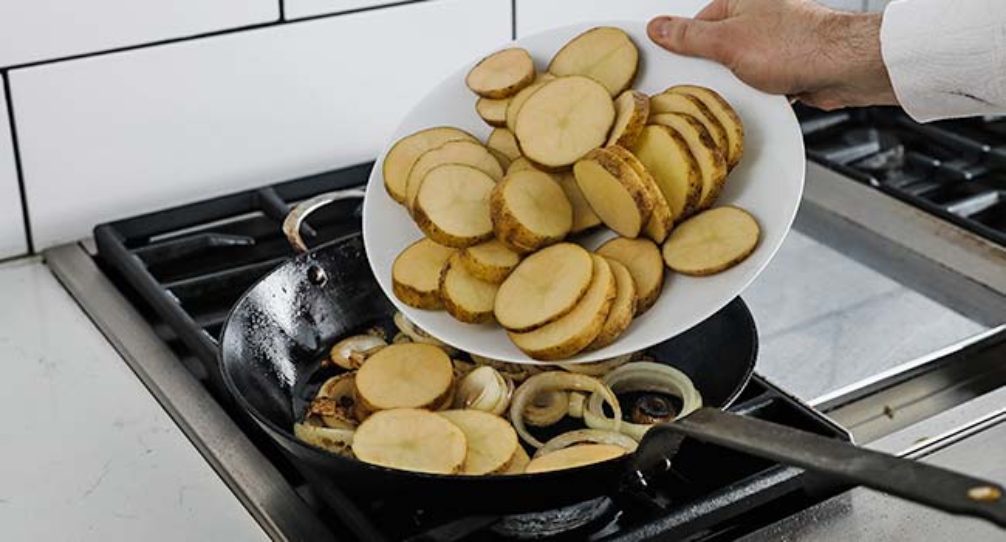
Before I go further, how long is the sliced onion located at (641, 384)? Answer in feet.
0.2
Whats the length of the potato slice located at (410, 442)
Answer in feet.
0.2
ok so the white plate and the dark utensil handle located at (841, 463), which one is further away from the camera in this shot
white plate
how wide the white plate is? Answer in feet.
0.9
Along whichever side is longest, how long is the frying pan rim? Answer in feet.
0.9
